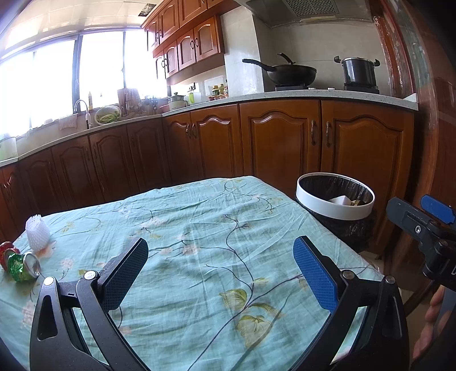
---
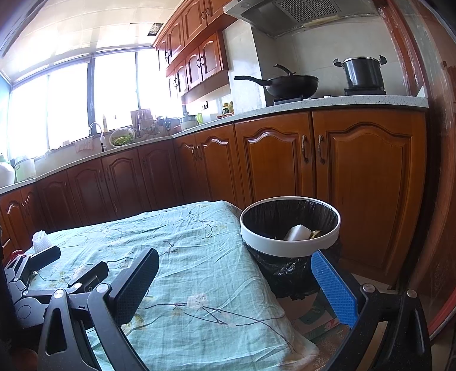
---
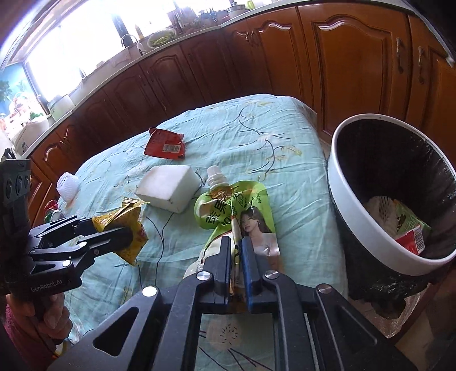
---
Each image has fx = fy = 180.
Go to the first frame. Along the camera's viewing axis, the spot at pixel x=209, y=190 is 0.49 metres out.
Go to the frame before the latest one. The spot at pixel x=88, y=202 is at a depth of 1.27 metres.
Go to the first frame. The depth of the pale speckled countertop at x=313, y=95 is 0.60 metres.
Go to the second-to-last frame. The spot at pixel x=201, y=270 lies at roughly 0.27 metres from the camera.
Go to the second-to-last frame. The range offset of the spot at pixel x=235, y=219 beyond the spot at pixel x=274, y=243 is 0.17 metres.
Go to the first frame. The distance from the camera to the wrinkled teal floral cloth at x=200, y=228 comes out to 0.32 metres.
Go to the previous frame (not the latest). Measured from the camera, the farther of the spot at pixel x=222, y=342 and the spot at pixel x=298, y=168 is the spot at pixel x=298, y=168.
